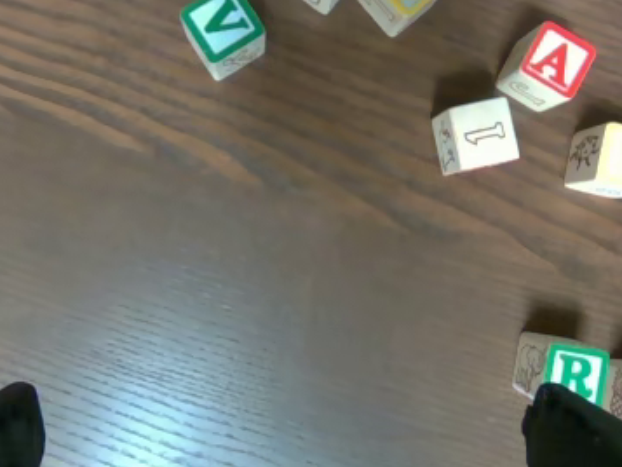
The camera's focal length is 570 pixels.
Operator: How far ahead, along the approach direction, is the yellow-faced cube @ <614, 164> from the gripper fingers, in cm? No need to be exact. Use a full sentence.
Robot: The forward offset of the yellow-faced cube @ <614, 164> from the gripper's fingertips along the approach axis is 18 cm.
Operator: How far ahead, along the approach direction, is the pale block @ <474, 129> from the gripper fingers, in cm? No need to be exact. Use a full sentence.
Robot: The forward offset of the pale block @ <474, 129> from the gripper's fingertips along the approach axis is 19 cm.
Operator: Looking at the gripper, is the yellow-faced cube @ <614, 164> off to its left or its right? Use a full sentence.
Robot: The yellow-faced cube @ <614, 164> is positioned to the gripper's right.
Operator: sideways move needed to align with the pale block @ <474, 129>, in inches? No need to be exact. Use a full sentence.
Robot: I need to move sideways to line up with the pale block @ <474, 129>, and the move is 4 in right.
